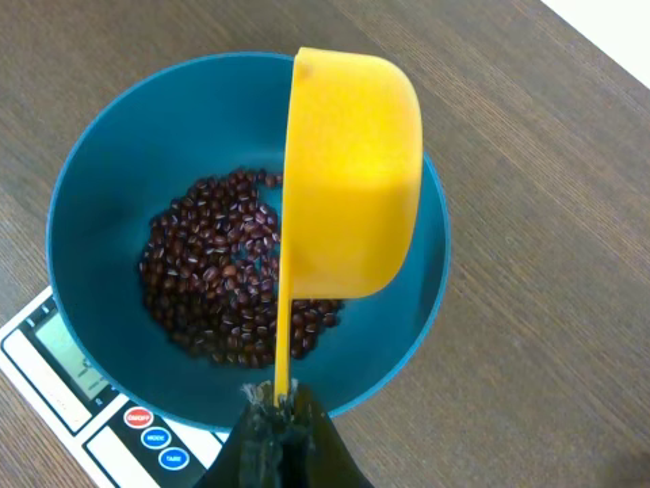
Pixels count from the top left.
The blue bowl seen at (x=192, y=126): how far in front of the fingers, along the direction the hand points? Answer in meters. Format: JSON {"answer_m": 0.164}
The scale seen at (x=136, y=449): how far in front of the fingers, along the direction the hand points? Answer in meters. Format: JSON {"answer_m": 0.094}
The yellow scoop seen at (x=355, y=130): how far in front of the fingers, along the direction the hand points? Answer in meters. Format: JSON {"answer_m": 0.030}
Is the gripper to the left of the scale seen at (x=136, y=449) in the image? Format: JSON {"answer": false}
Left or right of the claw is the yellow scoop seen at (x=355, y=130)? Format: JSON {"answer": "right"}
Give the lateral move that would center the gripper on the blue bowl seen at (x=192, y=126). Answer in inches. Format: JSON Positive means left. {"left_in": 2.1}
